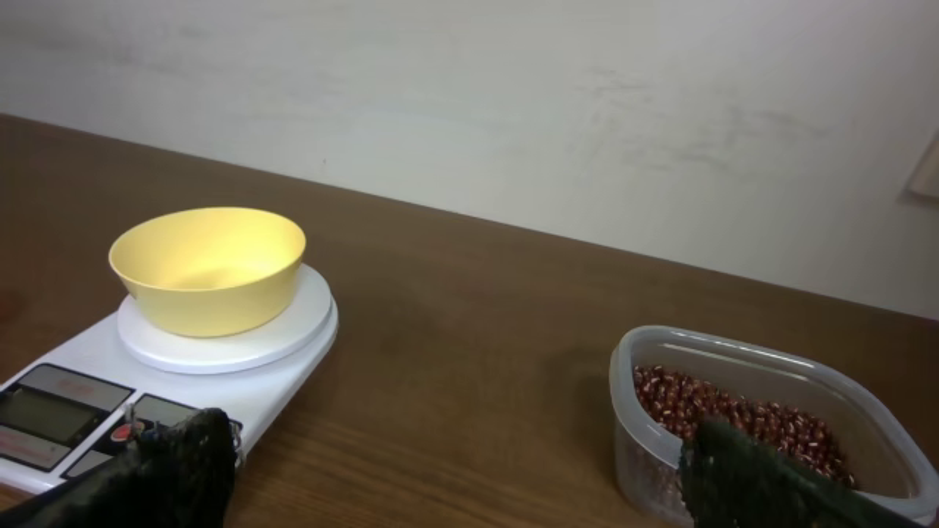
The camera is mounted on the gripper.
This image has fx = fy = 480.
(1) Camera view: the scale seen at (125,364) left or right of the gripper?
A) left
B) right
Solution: A) left
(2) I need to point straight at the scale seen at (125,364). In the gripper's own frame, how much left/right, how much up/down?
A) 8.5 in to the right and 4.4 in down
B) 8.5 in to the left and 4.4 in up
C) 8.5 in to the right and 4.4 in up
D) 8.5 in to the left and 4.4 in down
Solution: D) 8.5 in to the left and 4.4 in down
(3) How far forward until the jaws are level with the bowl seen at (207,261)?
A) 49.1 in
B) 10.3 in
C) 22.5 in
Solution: B) 10.3 in
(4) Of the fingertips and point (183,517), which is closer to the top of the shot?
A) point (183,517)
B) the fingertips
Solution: B) the fingertips
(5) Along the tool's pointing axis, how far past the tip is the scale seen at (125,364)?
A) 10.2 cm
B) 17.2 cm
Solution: B) 17.2 cm
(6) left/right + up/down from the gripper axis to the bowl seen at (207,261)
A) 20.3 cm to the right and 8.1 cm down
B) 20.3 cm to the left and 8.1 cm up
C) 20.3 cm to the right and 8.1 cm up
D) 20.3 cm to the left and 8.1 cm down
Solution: D) 20.3 cm to the left and 8.1 cm down
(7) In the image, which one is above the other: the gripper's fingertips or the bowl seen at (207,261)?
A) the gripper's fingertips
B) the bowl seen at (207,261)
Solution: B) the bowl seen at (207,261)
